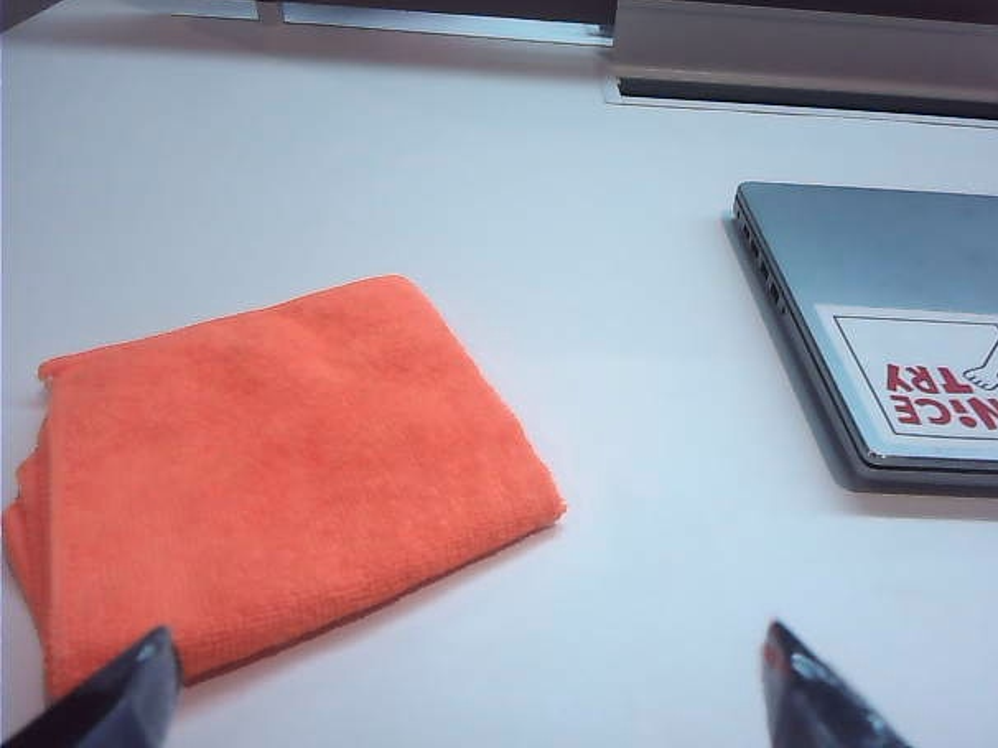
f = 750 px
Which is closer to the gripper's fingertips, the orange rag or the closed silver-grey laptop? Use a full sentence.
Measured against the orange rag and the closed silver-grey laptop, the gripper tips sit closer to the orange rag.
